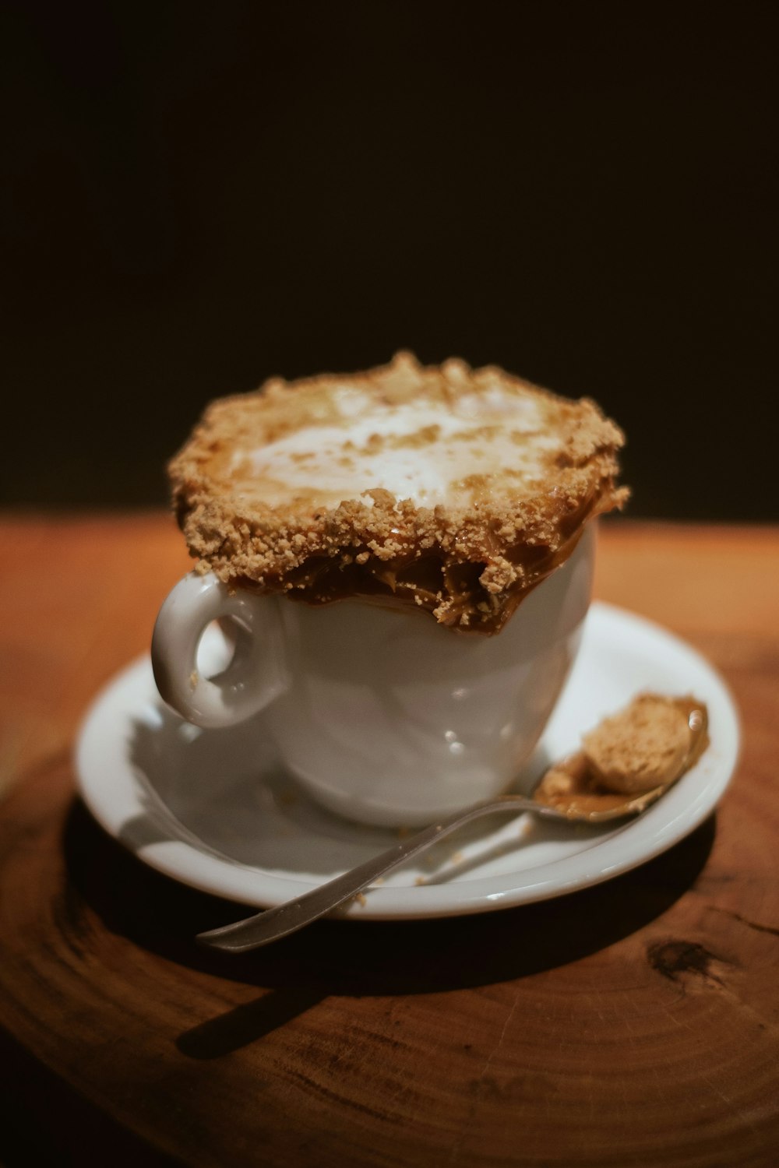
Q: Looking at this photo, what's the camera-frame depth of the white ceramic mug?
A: Maybe 319 mm.
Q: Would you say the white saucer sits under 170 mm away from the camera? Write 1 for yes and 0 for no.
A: 0
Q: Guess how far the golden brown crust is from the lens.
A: It's about 300 mm away.
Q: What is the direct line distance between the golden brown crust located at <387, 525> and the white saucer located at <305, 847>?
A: The distance is about 84 mm.
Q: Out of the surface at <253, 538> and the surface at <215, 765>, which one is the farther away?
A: The surface at <215, 765>, it's more distant.
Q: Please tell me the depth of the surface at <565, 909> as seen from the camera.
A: Roughly 324 mm from the viewpoint.
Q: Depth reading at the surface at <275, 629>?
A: Around 323 mm.
